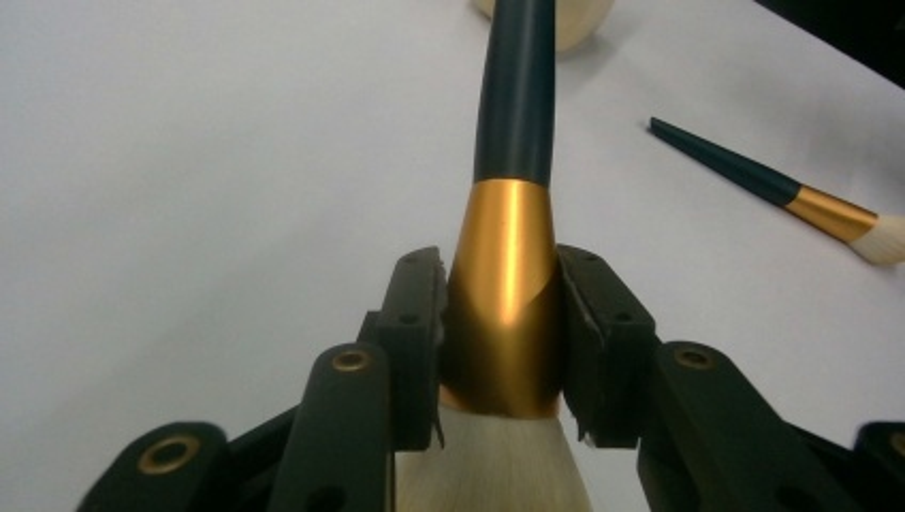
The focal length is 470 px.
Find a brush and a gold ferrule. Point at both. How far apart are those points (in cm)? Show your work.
Brush: at (869, 231), depth ≈ 27.8 cm
Gold ferrule: at (500, 348), depth ≈ 7.9 cm
Gap across the image ≈ 24.6 cm
Depth gap = 27.8 - 7.9 = 19.9 cm
Straight-line distance = √(gap across the image² + depth gap²) = √(24.6² + 19.9²) = 31.6 cm
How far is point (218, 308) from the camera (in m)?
0.171
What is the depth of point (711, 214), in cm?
27.3
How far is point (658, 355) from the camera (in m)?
0.064
